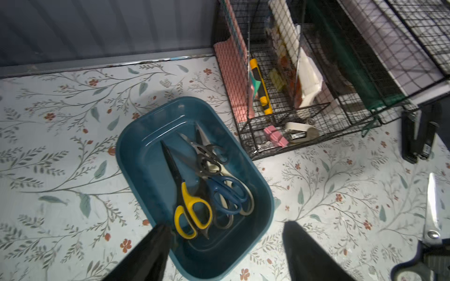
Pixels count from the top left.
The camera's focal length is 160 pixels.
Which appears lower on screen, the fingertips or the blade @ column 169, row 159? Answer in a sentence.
The fingertips are lower in the photo.
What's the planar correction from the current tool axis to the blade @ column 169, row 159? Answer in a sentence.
You'd move 4.1 inches left and 3.0 inches down.
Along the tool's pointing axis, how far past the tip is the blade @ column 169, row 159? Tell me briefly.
7.3 inches in the pointing direction.
